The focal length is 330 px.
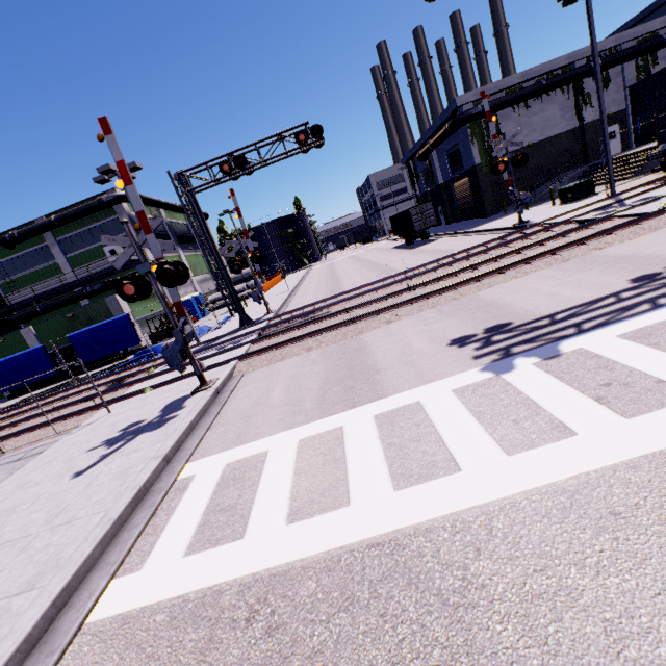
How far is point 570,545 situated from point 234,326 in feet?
66.9

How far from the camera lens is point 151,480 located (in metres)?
6.03

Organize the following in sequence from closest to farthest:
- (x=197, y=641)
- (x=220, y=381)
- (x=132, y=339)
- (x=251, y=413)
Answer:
(x=197, y=641)
(x=251, y=413)
(x=220, y=381)
(x=132, y=339)

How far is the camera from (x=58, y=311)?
118 feet

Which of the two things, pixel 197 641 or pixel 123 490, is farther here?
pixel 123 490

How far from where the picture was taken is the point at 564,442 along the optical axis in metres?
3.82

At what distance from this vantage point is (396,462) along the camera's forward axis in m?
4.48

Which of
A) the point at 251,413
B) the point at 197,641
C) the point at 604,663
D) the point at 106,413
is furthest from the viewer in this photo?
the point at 106,413

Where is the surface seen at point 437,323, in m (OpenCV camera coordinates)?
(2.89, -0.27, 9.20)

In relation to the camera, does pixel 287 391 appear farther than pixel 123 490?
Yes

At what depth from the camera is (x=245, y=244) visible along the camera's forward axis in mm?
20156

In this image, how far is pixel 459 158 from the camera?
34469 millimetres

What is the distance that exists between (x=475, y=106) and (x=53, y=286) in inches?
1767

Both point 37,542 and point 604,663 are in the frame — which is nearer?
point 604,663

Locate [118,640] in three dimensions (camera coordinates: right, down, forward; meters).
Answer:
(-2.20, 3.15, 3.42)

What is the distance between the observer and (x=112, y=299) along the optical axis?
27.7 metres

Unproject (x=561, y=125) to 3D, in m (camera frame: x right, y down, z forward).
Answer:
(20.82, -18.93, 30.36)

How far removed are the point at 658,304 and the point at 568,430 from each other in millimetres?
4044

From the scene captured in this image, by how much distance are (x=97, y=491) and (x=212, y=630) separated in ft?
14.3

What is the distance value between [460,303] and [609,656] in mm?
8848

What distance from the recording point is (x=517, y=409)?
4641mm

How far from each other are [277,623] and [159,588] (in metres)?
1.76

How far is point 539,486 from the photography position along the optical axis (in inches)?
134
